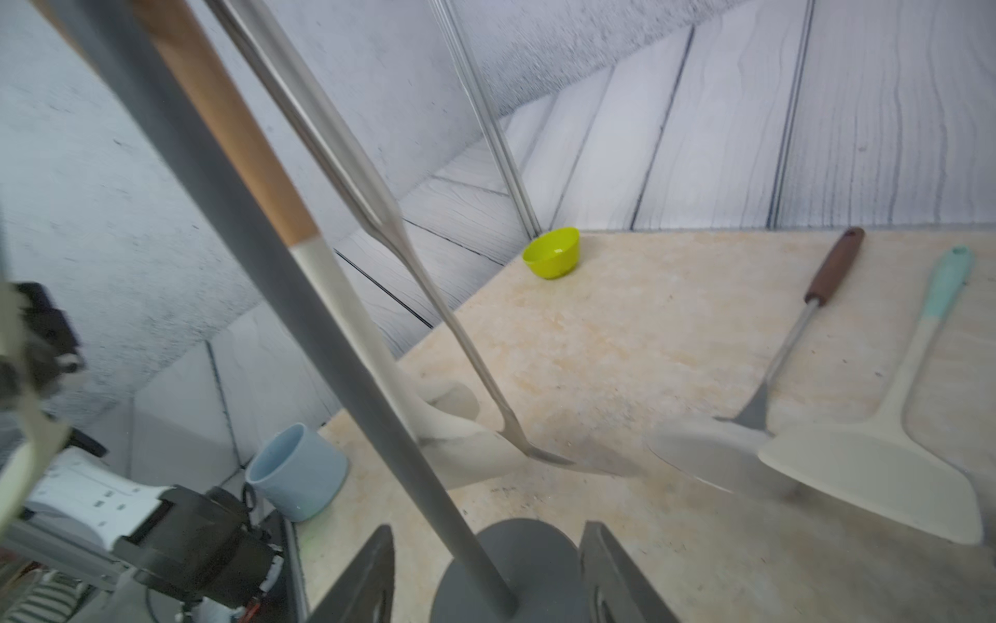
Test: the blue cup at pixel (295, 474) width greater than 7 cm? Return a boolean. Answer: True
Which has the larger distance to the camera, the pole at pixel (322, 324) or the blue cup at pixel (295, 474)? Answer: The blue cup.
